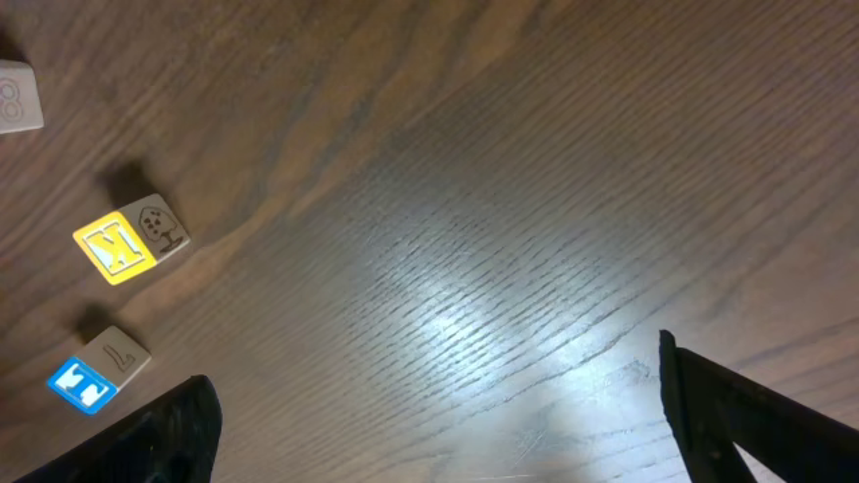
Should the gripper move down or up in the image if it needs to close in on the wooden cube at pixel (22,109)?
up
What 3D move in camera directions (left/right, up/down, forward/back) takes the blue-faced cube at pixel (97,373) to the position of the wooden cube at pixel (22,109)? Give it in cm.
left by 1.2; up by 13.4; back by 3.0
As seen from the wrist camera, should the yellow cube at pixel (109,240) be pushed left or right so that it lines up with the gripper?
right
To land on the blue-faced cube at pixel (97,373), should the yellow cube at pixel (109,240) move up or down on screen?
down
